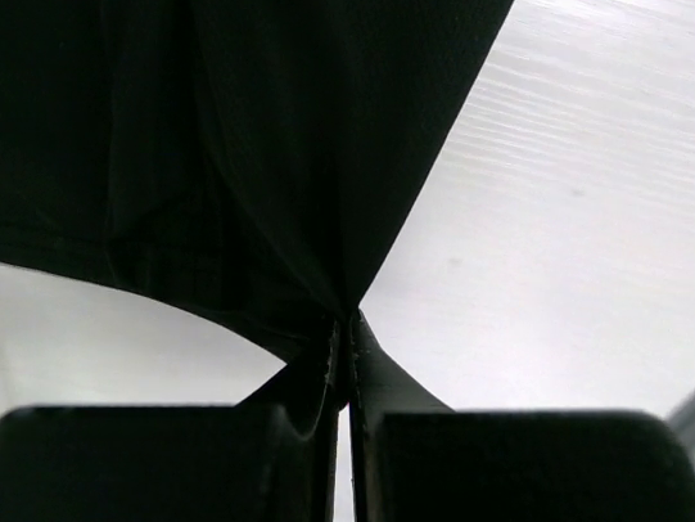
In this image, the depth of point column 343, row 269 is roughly 14.0cm.
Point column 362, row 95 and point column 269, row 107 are 2.4cm apart.
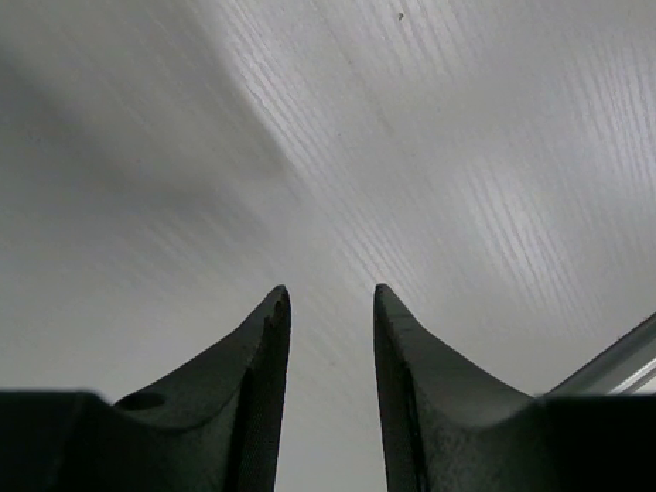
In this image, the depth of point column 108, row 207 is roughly 16.2cm.
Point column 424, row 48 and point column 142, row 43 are 8.4cm apart.
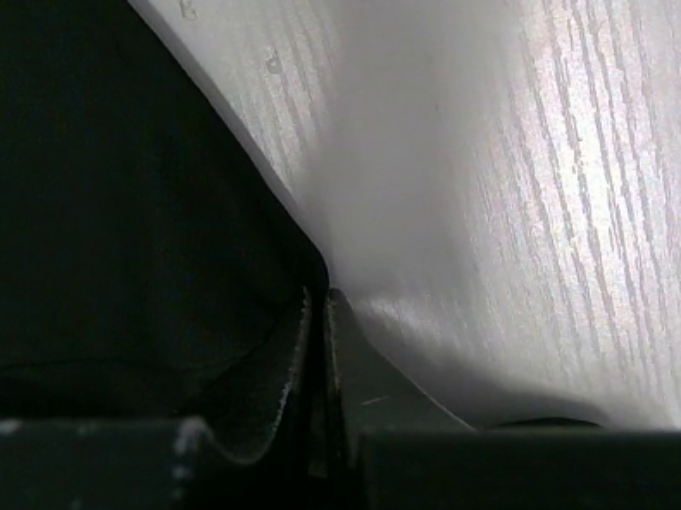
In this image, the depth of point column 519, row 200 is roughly 13.5cm.
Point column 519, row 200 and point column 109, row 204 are 8.8cm apart.
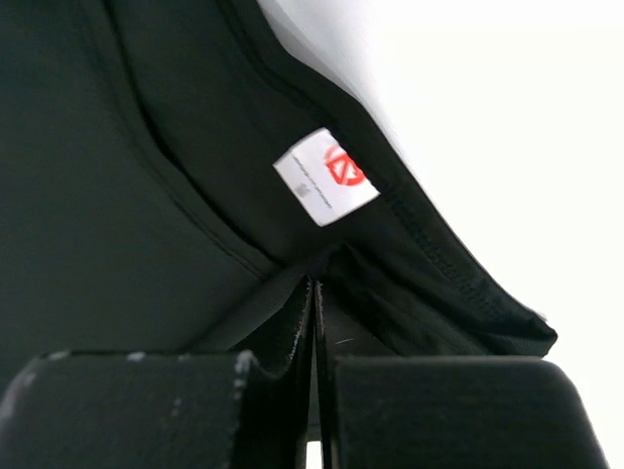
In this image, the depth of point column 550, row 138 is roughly 11.6cm.
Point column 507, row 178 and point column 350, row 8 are 7.0cm apart.
